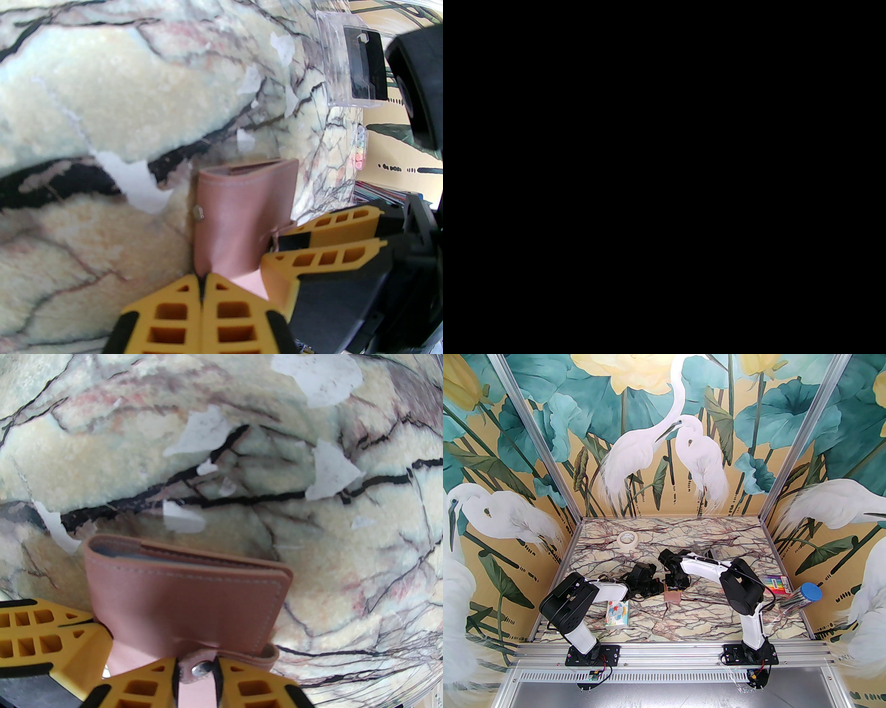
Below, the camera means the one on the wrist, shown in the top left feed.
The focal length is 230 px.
- does the dark credit card at (x=367, y=66) fall within 200 mm of gripper tips
(Y/N)
= N
